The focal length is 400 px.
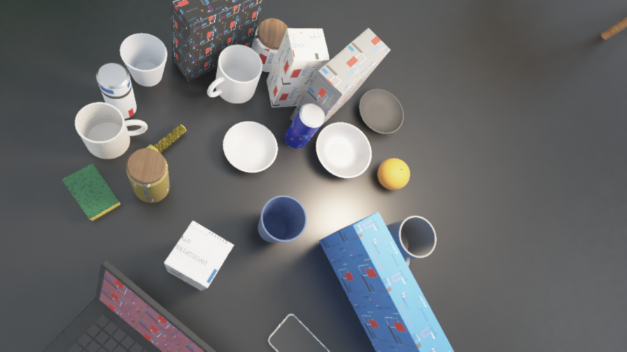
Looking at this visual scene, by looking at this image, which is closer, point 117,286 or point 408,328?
point 117,286

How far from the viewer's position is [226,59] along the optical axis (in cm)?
87.6

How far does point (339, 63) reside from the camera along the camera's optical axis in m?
0.761

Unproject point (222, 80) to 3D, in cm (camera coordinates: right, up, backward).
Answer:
(-18.6, 19.6, -82.8)

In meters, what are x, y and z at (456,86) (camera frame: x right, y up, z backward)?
(0.398, 0.250, -1.122)

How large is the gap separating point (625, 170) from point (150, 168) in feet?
4.427

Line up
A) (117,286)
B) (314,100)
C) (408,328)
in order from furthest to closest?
1. (314,100)
2. (408,328)
3. (117,286)

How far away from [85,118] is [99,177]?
112mm

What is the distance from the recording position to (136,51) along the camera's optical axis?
2.721 ft

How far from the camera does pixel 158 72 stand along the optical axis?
809 millimetres

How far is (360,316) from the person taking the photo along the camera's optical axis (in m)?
0.836

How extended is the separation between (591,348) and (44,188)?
4.223ft

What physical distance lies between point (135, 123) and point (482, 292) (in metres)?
0.850

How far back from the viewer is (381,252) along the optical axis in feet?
2.302

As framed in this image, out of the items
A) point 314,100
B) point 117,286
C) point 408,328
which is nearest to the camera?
point 117,286

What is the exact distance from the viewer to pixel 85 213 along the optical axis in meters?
0.729

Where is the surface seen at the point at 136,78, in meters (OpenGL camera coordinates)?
(-0.363, 0.200, -0.825)

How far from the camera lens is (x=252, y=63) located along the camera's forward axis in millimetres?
887

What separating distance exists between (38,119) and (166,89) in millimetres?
244

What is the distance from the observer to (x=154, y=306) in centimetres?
56.3

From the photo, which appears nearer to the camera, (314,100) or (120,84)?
(120,84)

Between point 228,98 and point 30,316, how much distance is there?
544mm
